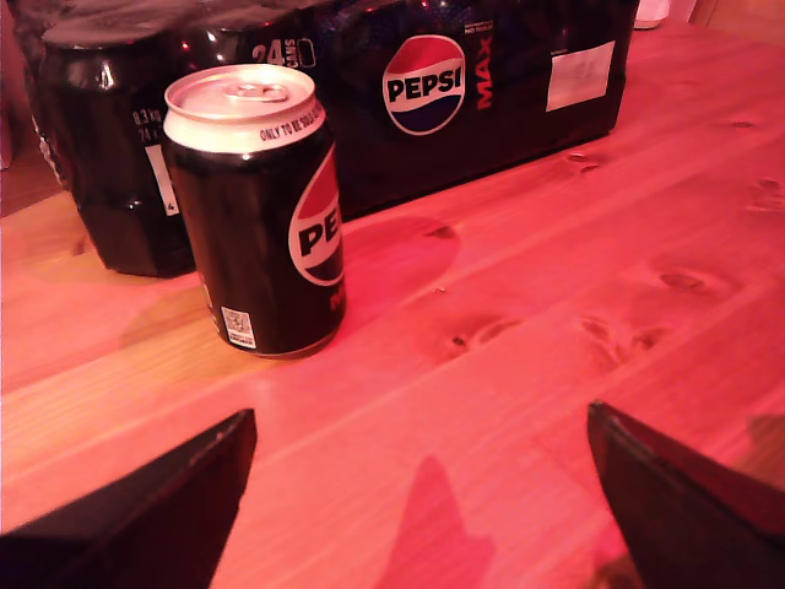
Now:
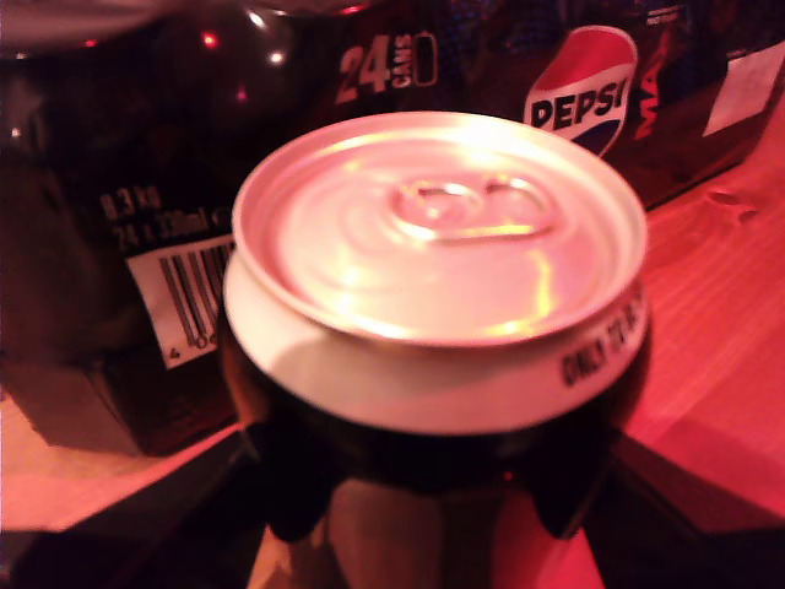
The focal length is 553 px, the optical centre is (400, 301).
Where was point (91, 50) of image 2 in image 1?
[130, 45]
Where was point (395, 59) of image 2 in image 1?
[286, 52]
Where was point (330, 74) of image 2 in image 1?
[248, 58]
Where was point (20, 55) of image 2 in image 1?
[99, 47]
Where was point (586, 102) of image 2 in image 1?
[430, 82]
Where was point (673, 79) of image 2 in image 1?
[502, 69]
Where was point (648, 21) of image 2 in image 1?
[465, 31]
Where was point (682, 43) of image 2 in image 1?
[503, 45]
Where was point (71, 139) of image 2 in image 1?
[121, 84]
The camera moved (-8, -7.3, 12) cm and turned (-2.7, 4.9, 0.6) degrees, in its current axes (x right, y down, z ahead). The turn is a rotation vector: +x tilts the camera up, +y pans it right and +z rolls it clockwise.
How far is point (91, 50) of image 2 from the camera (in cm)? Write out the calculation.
Same point in image 1: (130, 45)
Lens distortion: small
Corrected for the turn = (130, 45) rotated by (2.7, -4.9, -0.6) degrees = (58, 3)
Shift in y = 3 - 50 = -47 px
Pixels from centre = 3 - 301 = -298 px
Depth = (focal length * move down - pixels from centre * move ahead) / shift = (553 * (-7.3) - (-298) * 12) / (-47) = (-4036.9 - (-3576)) / (-47) = -460.9 / (-47) = 9.8 cm
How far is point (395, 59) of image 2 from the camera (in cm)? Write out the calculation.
Same point in image 1: (286, 52)
Lens distortion: small
Corrected for the turn = (286, 52) rotated by (2.7, -4.9, -0.6) degrees = (230, 15)
Shift in x = 230 - 395 = -165 px
Pixels from centre = 230 - 400 = -170 px
Depth = (focal length * move right - pixels from centre * move ahead) / shift = (553 * (-8) - (-170) * 12) / (-165) = (-4424 - (-2040)) / (-165) = -2384 / (-165) = 14.4 cm
